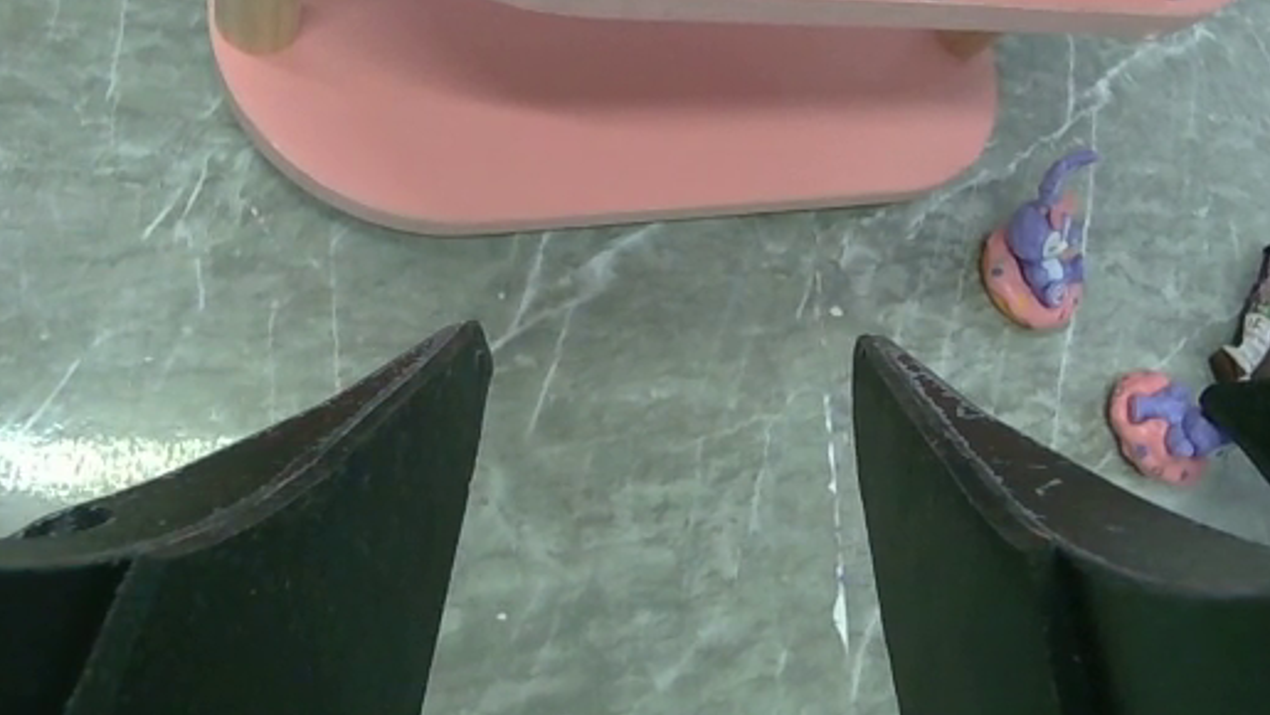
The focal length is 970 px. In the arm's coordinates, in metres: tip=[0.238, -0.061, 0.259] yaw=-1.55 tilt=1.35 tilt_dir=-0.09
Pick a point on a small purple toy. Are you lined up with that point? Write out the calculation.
Small purple toy: pixel (1034, 265)
Going straight down, the gripper lands at: (395, 545)
Gap right in the picture ≈ 0.294 m
Gap up in the picture ≈ 0.155 m
Picture right, in the arm's axes = (cos(yaw), sin(yaw)) = (cos(-1.55), sin(-1.55)) = (0.021, -1.000)
Picture up, in the arm's axes = (-sin(yaw), cos(yaw)) = (1.000, 0.021)
Move = gap right × picture right + gap up × picture up = 0.294 × (0.021, -1.000) + 0.155 × (1.000, 0.021) = (0.161, -0.291) m
Target = tip + move = (0.238, -0.061) + (0.161, -0.291) = (0.399, -0.352) m
Distance to move = √(0.161² + (-0.291)²) = 0.333 m
Lined up (within 0.02 m)? 0.333 ≥ 0.02, so no
